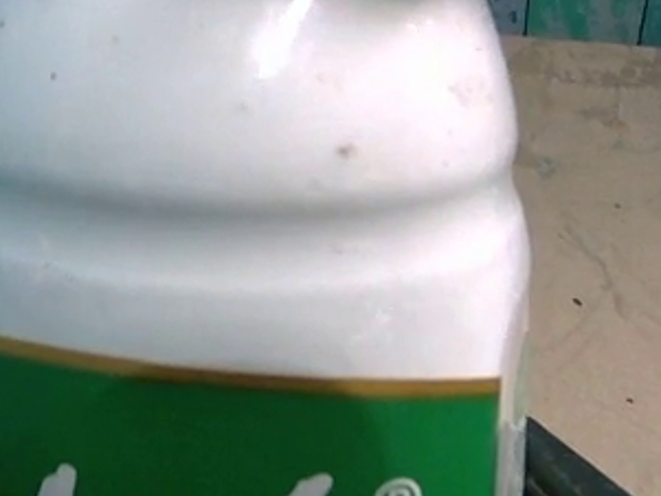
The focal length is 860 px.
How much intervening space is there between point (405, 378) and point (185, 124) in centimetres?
2.4

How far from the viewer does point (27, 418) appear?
0.205 feet

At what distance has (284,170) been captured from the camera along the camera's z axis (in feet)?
0.195

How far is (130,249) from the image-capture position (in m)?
0.060

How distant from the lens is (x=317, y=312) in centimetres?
6.2

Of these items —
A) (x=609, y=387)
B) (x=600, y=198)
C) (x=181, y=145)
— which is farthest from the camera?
(x=600, y=198)

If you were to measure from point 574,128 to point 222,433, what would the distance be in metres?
0.473

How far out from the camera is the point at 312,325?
6.2 centimetres

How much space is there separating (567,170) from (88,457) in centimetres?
43.0

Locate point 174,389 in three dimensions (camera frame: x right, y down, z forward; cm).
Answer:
(-1.1, 1.0, 6.1)

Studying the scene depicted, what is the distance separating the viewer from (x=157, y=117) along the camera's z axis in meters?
0.058

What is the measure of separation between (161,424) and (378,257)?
2.0 centimetres

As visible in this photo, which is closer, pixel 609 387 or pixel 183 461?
pixel 183 461

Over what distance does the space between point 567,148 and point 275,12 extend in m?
0.447

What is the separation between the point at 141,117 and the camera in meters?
0.058

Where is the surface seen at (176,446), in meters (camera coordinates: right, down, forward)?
(-0.011, 0.014, 0.062)

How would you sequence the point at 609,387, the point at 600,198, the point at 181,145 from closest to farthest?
the point at 181,145
the point at 609,387
the point at 600,198

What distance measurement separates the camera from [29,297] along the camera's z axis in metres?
0.061

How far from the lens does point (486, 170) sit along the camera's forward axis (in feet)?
0.225

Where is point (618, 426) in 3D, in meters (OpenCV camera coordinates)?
(0.097, 0.061, 0.322)

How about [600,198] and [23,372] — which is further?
[600,198]
